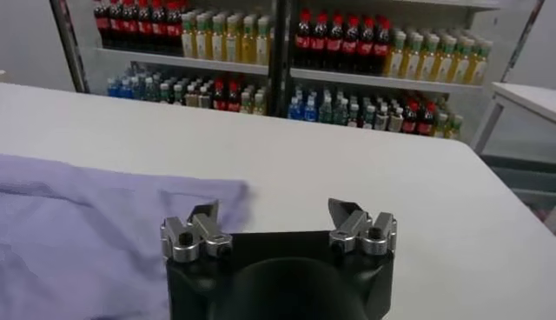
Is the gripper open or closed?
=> It's open
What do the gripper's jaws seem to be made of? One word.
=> Metal
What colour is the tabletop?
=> White
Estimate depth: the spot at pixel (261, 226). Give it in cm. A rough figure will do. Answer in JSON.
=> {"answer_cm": 35}
